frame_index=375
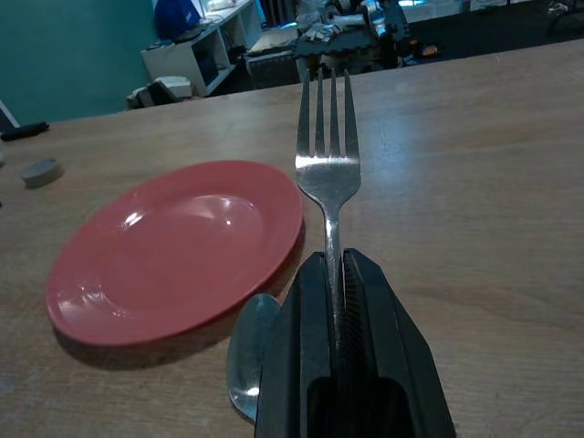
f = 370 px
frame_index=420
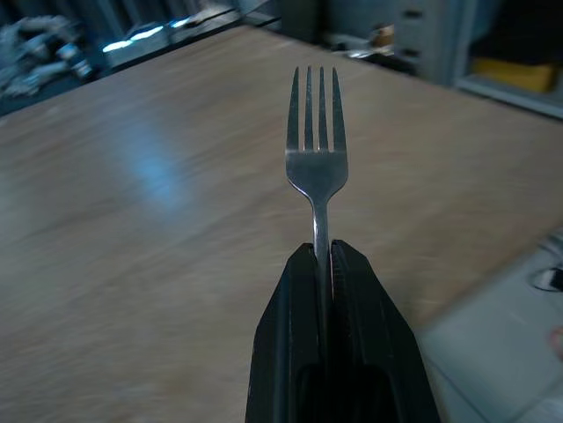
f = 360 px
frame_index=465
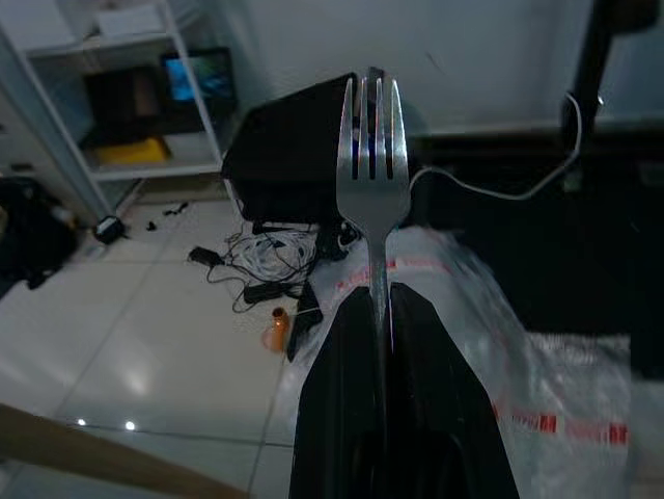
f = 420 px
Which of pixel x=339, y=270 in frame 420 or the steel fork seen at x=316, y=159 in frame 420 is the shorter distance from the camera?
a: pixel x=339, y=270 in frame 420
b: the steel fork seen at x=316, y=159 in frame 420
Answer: a: pixel x=339, y=270 in frame 420
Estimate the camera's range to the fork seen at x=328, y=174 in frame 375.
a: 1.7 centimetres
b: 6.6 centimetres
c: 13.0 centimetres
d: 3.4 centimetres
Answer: c: 13.0 centimetres
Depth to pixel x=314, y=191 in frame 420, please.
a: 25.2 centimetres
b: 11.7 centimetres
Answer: b: 11.7 centimetres
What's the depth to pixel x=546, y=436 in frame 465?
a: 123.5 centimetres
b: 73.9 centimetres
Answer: b: 73.9 centimetres
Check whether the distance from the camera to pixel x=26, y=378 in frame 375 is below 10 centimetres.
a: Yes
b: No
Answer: b: No
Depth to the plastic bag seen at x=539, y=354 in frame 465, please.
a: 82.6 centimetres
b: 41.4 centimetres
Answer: a: 82.6 centimetres
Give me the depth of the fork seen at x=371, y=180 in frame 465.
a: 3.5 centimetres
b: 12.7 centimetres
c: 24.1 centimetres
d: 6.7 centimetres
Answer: b: 12.7 centimetres
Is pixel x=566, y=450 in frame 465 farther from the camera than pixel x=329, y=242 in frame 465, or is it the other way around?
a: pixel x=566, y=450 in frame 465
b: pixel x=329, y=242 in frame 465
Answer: b: pixel x=329, y=242 in frame 465
